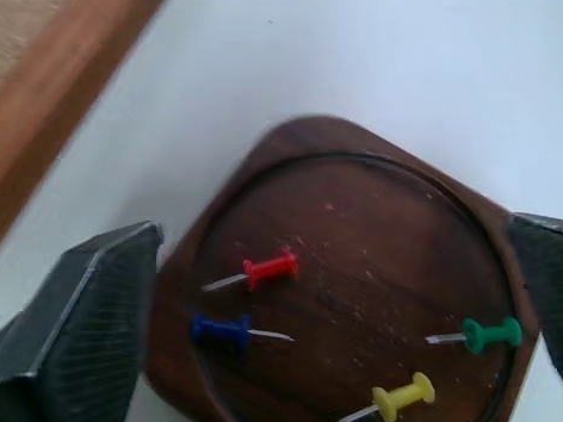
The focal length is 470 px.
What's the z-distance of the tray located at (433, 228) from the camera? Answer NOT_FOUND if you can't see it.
14.5 cm
